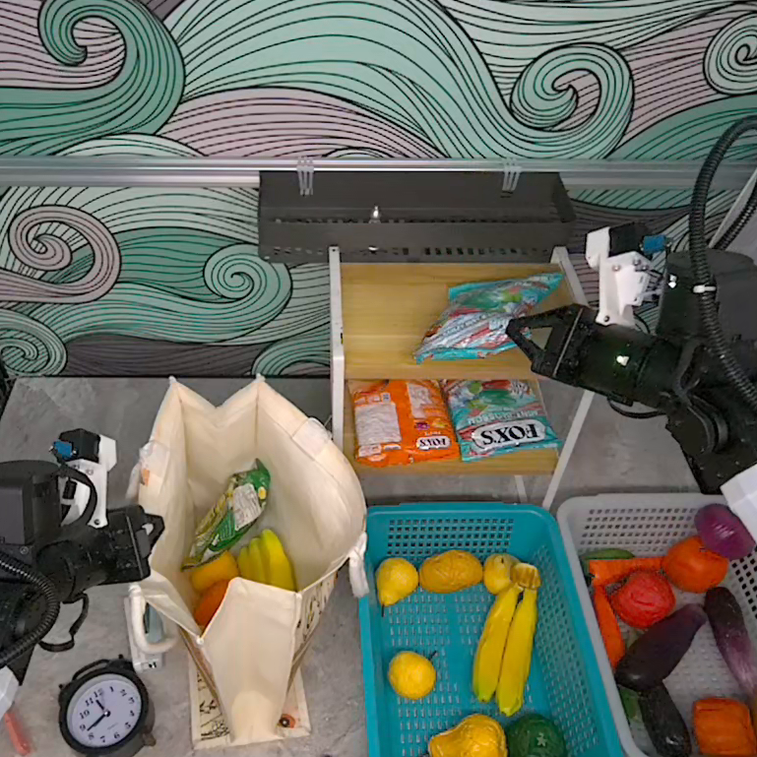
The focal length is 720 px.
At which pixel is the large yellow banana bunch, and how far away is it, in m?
(266, 559), 0.925 m
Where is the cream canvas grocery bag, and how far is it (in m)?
(253, 512), 0.954 m
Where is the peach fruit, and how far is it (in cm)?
(223, 568), 93.5 cm
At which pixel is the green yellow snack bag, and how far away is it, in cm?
(239, 505), 93.9 cm
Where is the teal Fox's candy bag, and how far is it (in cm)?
(490, 417), 93.2 cm
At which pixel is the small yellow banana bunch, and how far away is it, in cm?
(502, 655), 89.2 cm
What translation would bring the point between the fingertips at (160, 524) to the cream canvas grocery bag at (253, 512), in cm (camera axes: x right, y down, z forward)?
8.3, 0.8, 19.7
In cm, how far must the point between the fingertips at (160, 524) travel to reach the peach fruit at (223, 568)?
20.0
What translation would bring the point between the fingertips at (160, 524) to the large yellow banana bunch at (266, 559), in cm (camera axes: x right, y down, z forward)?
10.2, 6.6, 16.8
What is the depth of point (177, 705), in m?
0.880
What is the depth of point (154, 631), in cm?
67.5
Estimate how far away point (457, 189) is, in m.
0.963
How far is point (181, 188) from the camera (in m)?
1.010
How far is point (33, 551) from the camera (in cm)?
55.2
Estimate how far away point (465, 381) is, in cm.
96.4
